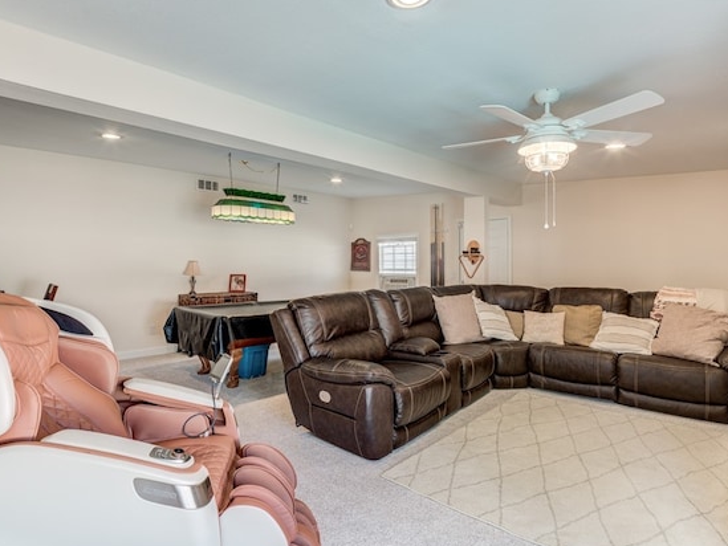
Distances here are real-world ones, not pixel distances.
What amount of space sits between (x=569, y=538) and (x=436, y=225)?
5911 millimetres

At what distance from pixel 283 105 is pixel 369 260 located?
214 inches

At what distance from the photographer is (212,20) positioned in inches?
78.8

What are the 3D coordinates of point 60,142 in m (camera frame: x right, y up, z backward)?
(-3.28, 1.41, -4.37)

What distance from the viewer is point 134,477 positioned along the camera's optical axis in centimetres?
120

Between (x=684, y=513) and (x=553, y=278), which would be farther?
(x=553, y=278)

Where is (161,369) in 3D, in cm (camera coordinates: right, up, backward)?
(-244, -115, -495)

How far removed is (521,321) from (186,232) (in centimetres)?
467

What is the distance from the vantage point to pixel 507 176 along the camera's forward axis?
6.18 meters

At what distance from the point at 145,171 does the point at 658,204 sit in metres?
6.99

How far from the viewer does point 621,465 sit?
2784mm

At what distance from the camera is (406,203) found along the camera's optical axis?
798 centimetres

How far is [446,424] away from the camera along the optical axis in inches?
134

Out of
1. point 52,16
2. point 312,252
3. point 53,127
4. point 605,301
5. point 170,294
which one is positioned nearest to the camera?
point 52,16

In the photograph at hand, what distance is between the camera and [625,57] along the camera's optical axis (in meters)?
2.44

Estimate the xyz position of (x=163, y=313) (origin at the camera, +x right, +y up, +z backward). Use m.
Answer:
(-2.81, -0.56, -5.76)

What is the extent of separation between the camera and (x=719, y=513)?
2289 mm

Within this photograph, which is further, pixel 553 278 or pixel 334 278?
pixel 334 278

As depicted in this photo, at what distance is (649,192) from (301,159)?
5.00m

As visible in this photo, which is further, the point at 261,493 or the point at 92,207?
the point at 92,207

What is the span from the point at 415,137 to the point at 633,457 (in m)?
3.06

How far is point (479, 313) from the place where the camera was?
479 cm

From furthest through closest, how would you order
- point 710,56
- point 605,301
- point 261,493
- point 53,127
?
point 605,301
point 53,127
point 710,56
point 261,493
